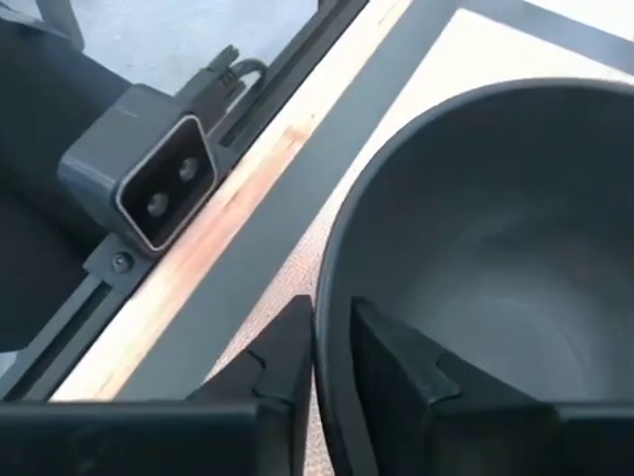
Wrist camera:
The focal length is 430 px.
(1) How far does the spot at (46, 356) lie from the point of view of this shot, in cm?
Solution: ~15.1 centimetres.
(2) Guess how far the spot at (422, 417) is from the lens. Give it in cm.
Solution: ~6.2 centimetres.
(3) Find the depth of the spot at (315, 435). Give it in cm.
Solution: ~14.6 centimetres.
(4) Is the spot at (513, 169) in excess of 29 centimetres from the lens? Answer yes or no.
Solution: No.
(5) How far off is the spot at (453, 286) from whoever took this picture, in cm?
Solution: ~13.9 centimetres.
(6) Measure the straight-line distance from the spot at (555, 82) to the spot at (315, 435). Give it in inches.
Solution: ~5.0 inches.
